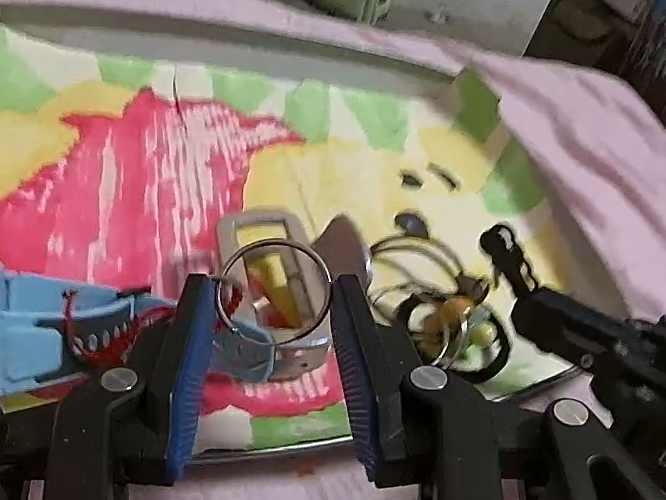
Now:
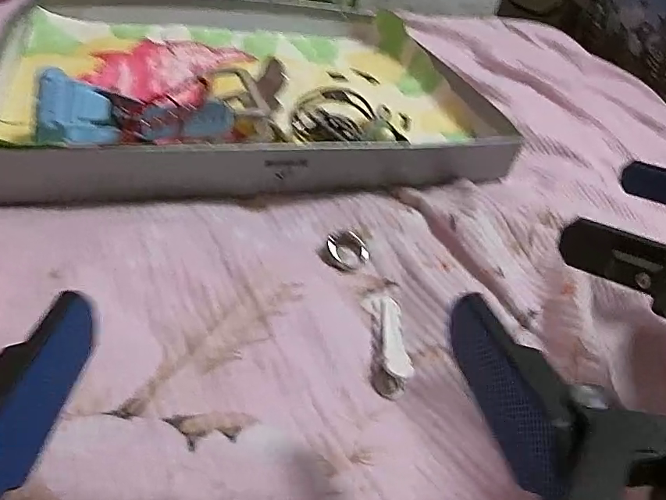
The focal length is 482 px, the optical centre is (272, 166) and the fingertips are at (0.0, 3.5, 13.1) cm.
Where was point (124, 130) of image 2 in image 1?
[89, 370]
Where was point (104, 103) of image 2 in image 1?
[49, 348]
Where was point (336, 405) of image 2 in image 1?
out of view
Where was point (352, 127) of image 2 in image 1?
[443, 324]
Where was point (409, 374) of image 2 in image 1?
out of view
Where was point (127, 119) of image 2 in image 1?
[93, 358]
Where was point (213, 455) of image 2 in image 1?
out of view
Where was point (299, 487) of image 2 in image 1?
out of view
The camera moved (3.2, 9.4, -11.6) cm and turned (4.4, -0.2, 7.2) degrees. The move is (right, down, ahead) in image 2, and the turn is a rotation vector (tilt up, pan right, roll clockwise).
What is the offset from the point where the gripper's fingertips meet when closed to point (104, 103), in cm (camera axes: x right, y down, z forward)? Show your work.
In image 1: (49, 348)
Lens distortion: large, but it has little effect on this depth
Corrected for the turn = (49, 348) rotated by (-4.4, 0.2, -7.2) degrees = (71, 419)
Shift in y = 419 - 103 = 316 px
Pixels from centre = 419 - 166 = 253 px
Depth = (focal length * move down - pixels from centre * move ahead) / shift = (482 * 9.4 - 253 * (-11.6)) / 316 = (4530.8 - (-2934.8)) / 316 = 7465.6 / 316 = 23.6 cm
Right of the camera: about -8.7 cm
Down from the camera: about -3.2 cm
From the fingertips = (right, down, depth) - fingertips = (-8.7, -3.2, 23.6) - (0.0, 3.5, 13.1) = (-8.7, -6.7, 10.5) cm
Would closing now pinch that exact spot? no
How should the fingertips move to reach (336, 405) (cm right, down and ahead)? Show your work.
In image 1: out of view, so can't triangulate
Depth: about 15.1 cm
Right of the camera: about 2.2 cm
Down from the camera: about 8.3 cm
From the fingertips = (right, down, depth) - fingertips = (2.2, 8.3, 15.1) - (0.0, 3.5, 13.1) = (2.2, 4.8, 2.0) cm
Would closing now pinch that exact spot? no
